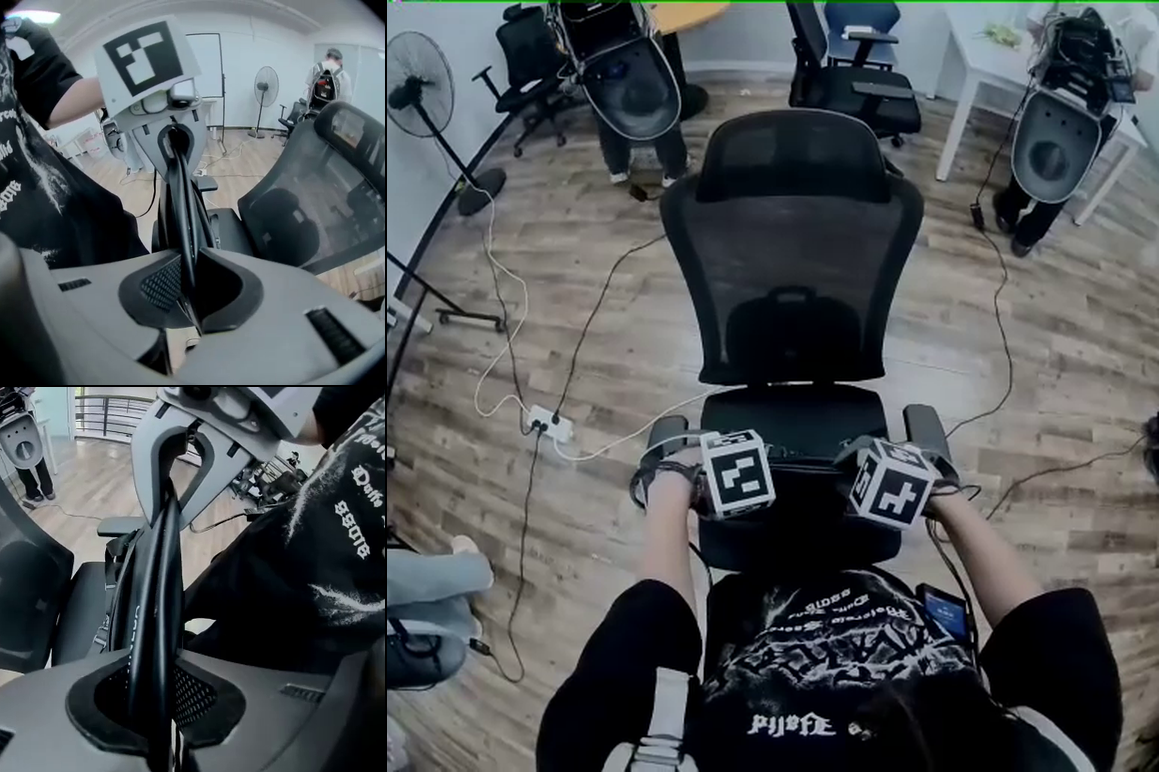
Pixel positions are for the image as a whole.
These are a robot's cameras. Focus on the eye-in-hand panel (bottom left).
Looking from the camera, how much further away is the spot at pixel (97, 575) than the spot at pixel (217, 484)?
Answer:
14.9 inches.
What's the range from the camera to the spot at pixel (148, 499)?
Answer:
4.5 inches.
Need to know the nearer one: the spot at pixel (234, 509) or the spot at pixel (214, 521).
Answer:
The spot at pixel (214, 521).
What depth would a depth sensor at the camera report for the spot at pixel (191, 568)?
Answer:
51.1 inches.
